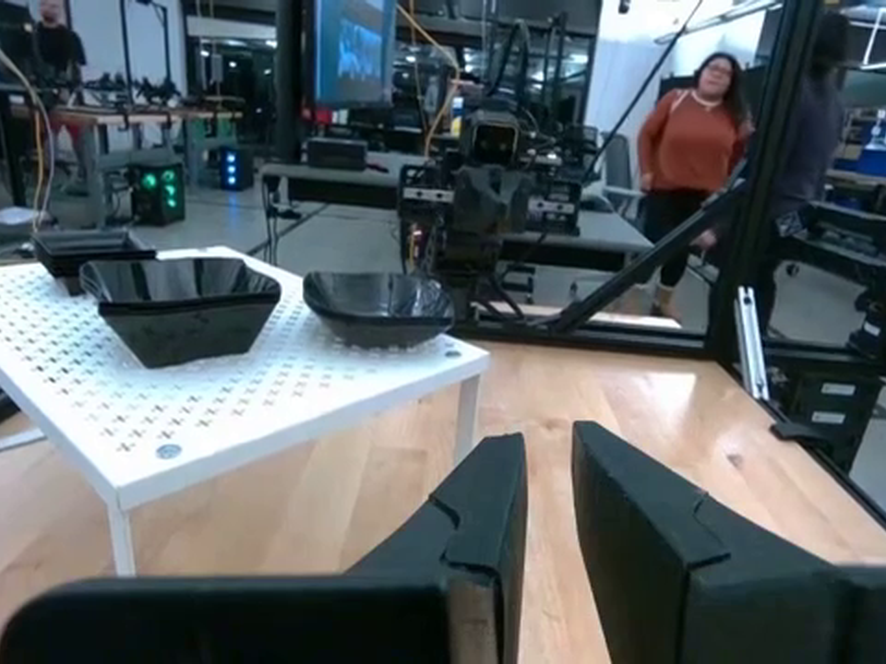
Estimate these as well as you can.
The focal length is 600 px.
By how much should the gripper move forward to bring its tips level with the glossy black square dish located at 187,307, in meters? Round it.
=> About 0.18m.
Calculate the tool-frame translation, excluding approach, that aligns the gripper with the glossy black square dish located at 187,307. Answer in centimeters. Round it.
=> Move 16cm left and 3cm down.
